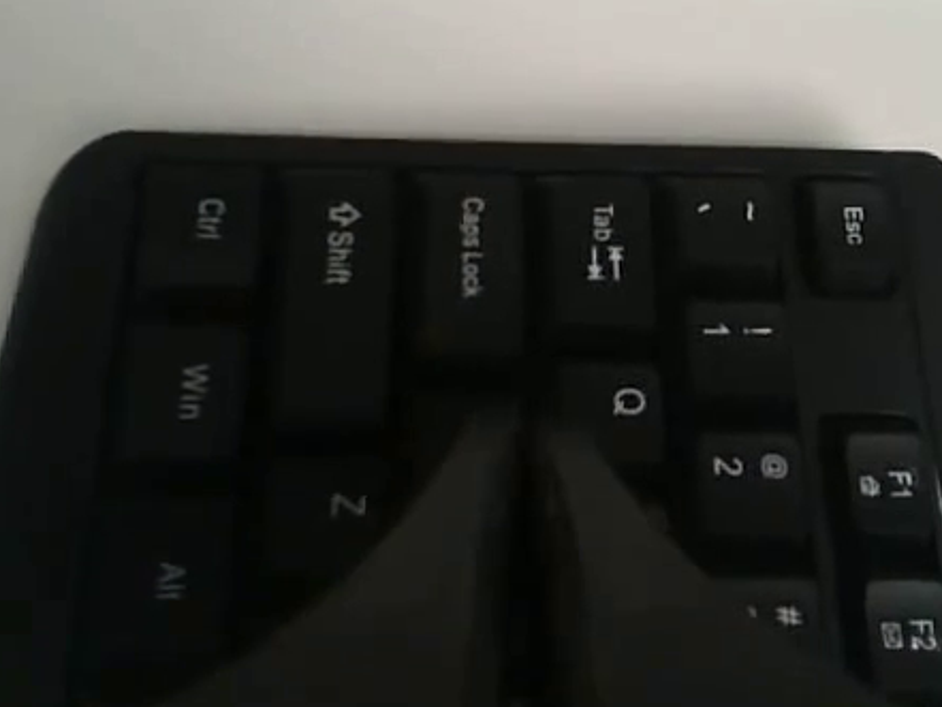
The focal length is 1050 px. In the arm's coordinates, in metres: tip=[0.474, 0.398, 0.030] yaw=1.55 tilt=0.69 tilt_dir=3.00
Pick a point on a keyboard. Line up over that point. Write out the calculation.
Keyboard: pixel (257, 323)
Where the gripper would land: (491, 557)
Offset right in the image ~ -0.035 m
Offset up in the image ~ 0.029 m
Image right, in the arm's axes = (cos(yaw), sin(yaw)) = (cos(1.55), sin(1.55)) = (0.021, 1.000)
Image up, in the arm's axes = (-sin(yaw), cos(yaw)) = (-1.000, 0.021)
Move = offset right * image right + offset up * image up = -0.035 * (0.021, 1.000) + 0.029 * (-1.000, 0.021) = (-0.030, -0.034) m
Goal = tip + move = (0.474, 0.398) + (-0.030, -0.034) = (0.444, 0.364) m
Length of the move = sqrt((-0.030)**2 + (-0.034)**2) = 0.045 m
Lined up already (within 0.02 m)? 0.045 >= 0.02, so no
